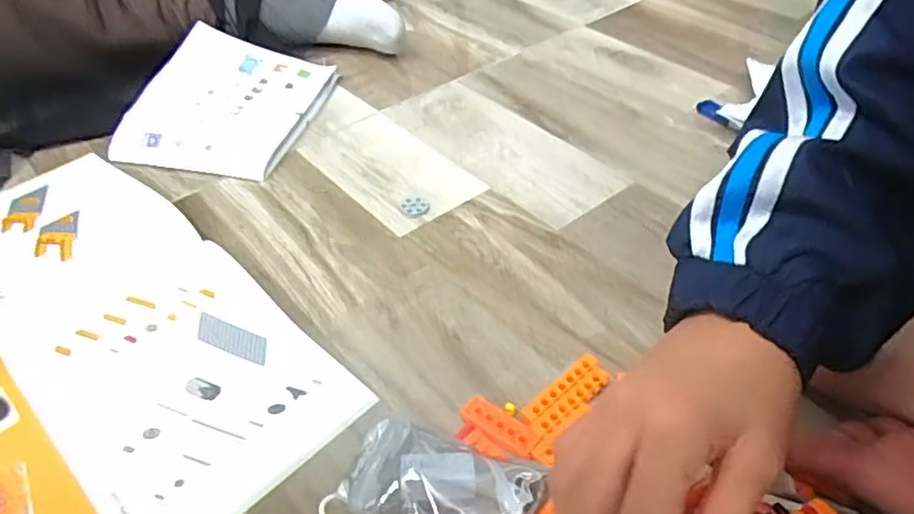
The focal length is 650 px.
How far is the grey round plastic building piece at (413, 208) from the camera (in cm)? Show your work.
Opposite edges: (399, 209), (430, 205)
Actual size ≈ 2.6 cm
Size in pixels = √((430 − 399)² + (209 − 205)²) = 31 px
Distance = focal length × actual size / size in pixels = 650 × 2.6 / 31 = 54.5 cm
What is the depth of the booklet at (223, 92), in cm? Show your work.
Opposite edges: (108, 158), (336, 69)
Actual size ≈ 24.1 cm
Size in pixels = √((336 − 108)² + (158 − 69)²) = 245 px
Distance = focal length × actual size / size in pixels = 650 × 24.1 / 245 = 63.9 cm
